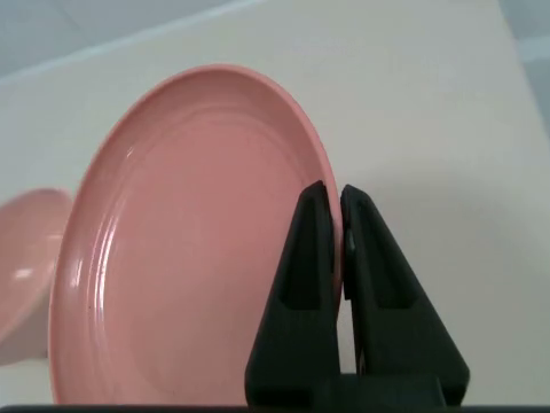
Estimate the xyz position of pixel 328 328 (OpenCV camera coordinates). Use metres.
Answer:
(0.010, 0.024, 0.072)

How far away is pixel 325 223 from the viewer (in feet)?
0.337

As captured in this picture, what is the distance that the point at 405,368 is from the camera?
66 millimetres

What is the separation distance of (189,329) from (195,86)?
0.103 meters

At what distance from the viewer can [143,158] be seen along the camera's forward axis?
0.616 feet

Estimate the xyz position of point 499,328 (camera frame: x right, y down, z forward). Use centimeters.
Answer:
(12.2, 6.7, 19.4)

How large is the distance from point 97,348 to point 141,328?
0.99 inches

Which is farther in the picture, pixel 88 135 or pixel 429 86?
pixel 88 135

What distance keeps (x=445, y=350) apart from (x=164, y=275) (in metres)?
0.134

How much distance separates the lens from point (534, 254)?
0.680ft

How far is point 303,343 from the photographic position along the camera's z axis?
0.069 metres

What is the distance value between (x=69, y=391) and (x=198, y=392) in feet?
0.223

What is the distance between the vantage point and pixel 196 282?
162mm

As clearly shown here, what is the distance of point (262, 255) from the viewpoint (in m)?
0.145

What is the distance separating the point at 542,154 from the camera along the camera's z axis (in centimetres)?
23.9

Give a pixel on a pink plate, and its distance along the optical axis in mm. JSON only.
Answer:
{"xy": [190, 248], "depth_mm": 168}

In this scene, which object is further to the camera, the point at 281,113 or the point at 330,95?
the point at 330,95

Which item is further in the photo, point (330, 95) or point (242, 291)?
point (330, 95)
